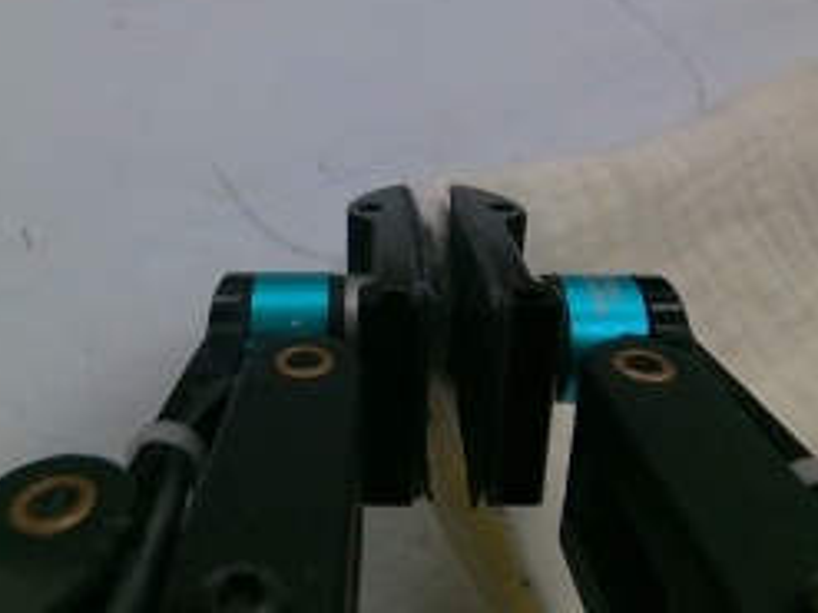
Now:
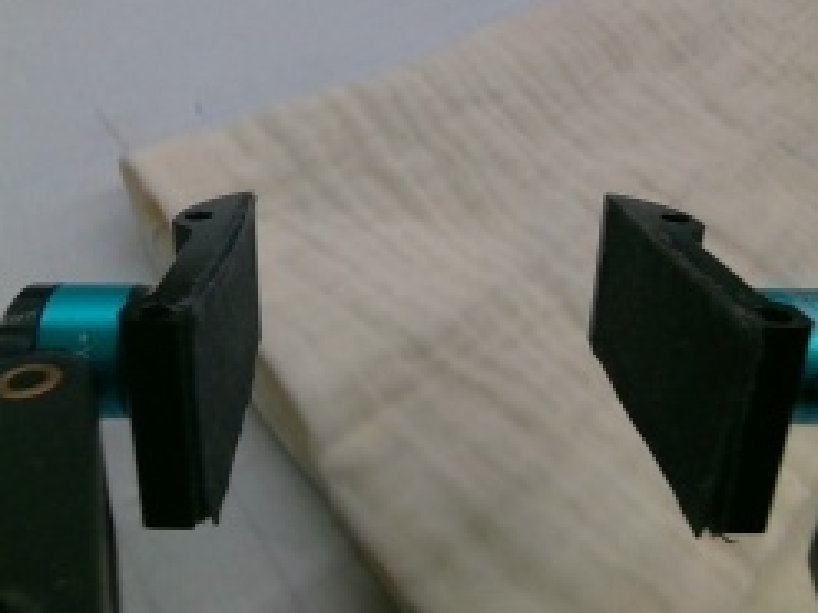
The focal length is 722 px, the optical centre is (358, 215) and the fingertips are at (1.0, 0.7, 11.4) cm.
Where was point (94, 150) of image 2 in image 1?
[213, 214]
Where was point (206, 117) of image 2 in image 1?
[331, 178]
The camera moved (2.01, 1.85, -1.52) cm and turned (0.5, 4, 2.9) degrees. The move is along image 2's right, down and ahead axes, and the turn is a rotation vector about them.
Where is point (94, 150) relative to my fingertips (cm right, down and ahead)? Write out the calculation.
Same point in image 1: (213, 214)
Lens distortion: small
With the camera's turn undone = (213, 214) rotated by (-0.5, -4, -2.9) degrees = (160, 229)
Parallax in y = 229 - 150 = 79 px
Pixels from centre = 229 - 215 = 14 px
Depth = (focal length × move down - pixels from centre × move ahead) / parallax = (722 × 1.85 - 14 × (-1.52)) / 79 = (1335.7 - (-21.28)) / 79 = 1356.98 / 79 = 17.2 cm
Right of the camera = (x - centre x) × depth / focal length = (94 - 358) × 17.2 / 722 = -6.3 cm
Down from the camera = (y - centre y) × depth / focal length = (150 - 215) × 17.2 / 722 = -1.5 cm
From the fingertips = (right, down, depth) - fingertips = (-6.3, -1.5, 17.2) - (1.0, 0.7, 11.4) = (-7.3, -2.2, 5.8) cm
Between the fingers? no
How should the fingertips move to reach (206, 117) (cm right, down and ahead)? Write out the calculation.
Same point in image 1: (331, 178)
Lens distortion: small
With the camera's turn undone = (331, 178) rotated by (-0.5, -4, -2.9) degrees = (279, 187)
Parallax in x = 279 - 206 = 73 px
Pixels from centre = 279 - 358 = -79 px
Depth = (focal length × move right - pixels from centre × move ahead) / parallax = (722 × 2.01 - (-79) × (-1.52)) / 73 = (1451.22 - 120.08) / 73 = 1331.14 / 73 = 18.2 cm
Right of the camera = (x - centre x) × depth / focal length = (206 - 358) × 18.2 / 722 = -3.8 cm
Down from the camera = (y - centre y) × depth / focal length = (117 - 215) × 18.2 / 722 = -2.5 cm
From the fingertips = (right, down, depth) - fingertips = (-3.8, -2.5, 18.2) - (1.0, 0.7, 11.4) = (-4.8, -3.2, 6.8) cm
Between the fingers? no
